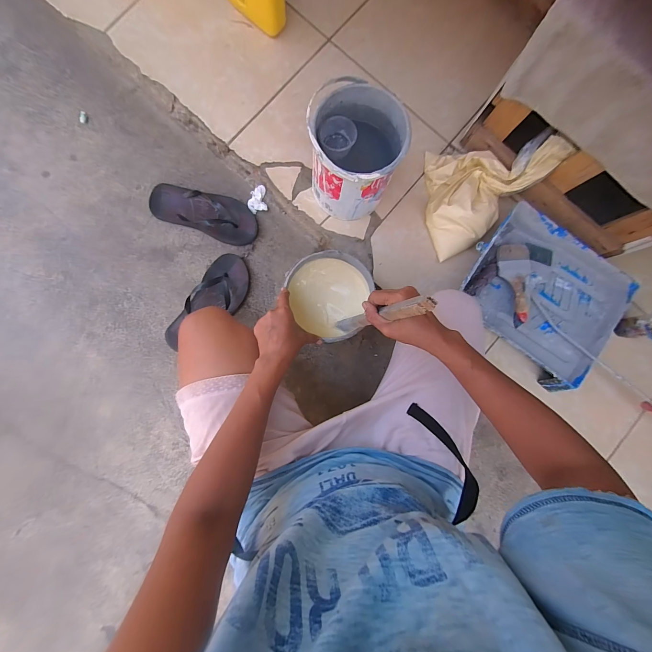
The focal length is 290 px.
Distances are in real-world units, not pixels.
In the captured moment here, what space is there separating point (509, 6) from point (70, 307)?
129.6 centimetres

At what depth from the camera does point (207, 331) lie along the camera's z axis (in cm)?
48.2

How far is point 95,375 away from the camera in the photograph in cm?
66.8

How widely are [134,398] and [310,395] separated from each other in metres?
0.413

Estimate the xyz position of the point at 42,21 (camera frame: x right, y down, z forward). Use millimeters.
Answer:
(-691, -741, 699)

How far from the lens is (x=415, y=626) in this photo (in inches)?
7.97

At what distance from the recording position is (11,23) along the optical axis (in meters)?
0.707

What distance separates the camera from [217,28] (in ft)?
2.246

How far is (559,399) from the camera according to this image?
0.714 meters

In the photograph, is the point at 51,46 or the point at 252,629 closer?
the point at 252,629

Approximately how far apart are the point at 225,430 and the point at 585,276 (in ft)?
2.652

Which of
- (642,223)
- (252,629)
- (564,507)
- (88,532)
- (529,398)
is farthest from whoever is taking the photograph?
(88,532)

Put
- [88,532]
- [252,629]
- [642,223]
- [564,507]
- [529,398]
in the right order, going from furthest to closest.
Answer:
1. [88,532]
2. [642,223]
3. [529,398]
4. [564,507]
5. [252,629]

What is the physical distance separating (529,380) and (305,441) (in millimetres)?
589

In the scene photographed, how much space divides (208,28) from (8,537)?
4.129 feet

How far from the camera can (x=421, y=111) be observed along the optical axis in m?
0.717

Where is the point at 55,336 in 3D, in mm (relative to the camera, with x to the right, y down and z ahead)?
(-629, 25, 667)

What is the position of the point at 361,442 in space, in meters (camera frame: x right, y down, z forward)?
(0.059, 0.195, 0.483)

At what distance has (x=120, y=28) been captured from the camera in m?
0.678

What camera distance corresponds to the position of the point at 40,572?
64.5 cm

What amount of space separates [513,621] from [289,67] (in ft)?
3.262

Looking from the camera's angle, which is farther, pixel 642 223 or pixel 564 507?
pixel 642 223
